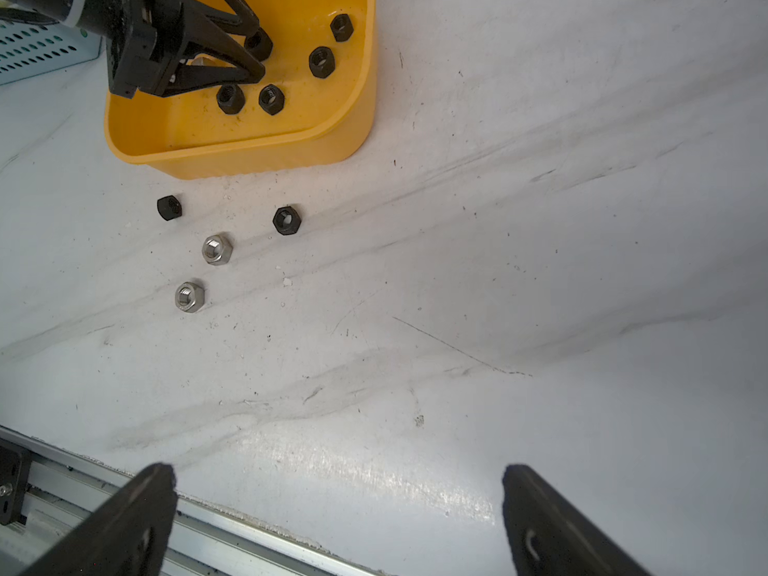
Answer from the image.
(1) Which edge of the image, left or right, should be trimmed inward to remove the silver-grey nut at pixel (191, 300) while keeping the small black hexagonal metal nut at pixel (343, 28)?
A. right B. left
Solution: B.
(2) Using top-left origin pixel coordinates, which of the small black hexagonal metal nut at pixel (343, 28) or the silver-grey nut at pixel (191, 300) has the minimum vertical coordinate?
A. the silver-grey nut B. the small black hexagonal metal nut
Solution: B.
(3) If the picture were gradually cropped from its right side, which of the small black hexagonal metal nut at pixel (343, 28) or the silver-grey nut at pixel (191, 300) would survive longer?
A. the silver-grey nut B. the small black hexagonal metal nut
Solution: A.
